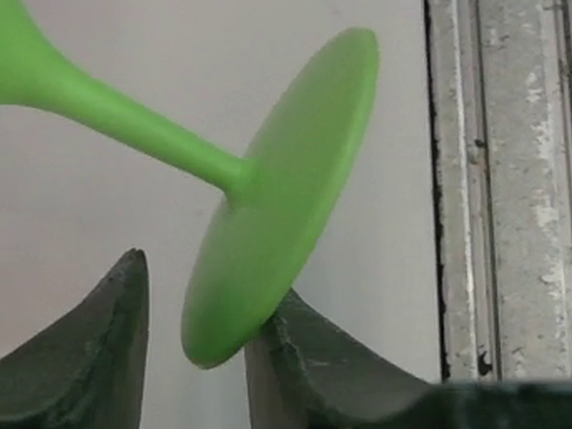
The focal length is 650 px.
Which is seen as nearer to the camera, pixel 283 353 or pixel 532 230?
pixel 283 353

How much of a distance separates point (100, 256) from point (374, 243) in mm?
132

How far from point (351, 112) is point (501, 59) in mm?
172

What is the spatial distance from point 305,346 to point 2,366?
0.040 m

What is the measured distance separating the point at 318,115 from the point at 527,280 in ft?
0.517

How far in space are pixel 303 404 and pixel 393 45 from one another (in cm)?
22.1

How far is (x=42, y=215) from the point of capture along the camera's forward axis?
0.322 m

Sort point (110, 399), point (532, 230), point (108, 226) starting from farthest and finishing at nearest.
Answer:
point (108, 226) > point (532, 230) > point (110, 399)

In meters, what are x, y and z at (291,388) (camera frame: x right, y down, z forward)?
(0.000, 0.020, 0.077)

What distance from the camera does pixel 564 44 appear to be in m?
0.243

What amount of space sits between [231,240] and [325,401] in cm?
5.6

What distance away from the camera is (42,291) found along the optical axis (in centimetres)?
31.7

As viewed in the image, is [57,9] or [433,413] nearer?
[433,413]

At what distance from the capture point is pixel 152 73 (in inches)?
12.04

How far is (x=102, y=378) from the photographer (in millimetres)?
78

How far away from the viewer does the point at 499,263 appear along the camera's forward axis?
0.245m

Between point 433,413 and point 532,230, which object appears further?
point 532,230

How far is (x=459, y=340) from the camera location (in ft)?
0.812

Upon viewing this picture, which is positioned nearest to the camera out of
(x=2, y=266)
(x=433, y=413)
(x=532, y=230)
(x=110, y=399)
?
(x=433, y=413)

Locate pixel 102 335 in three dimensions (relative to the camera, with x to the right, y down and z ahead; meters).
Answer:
(-0.027, 0.018, 0.092)

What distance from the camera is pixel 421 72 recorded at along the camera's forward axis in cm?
26.1

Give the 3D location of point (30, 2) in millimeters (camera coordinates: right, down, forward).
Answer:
(-141, -117, 338)

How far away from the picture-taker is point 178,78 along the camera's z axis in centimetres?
30.0
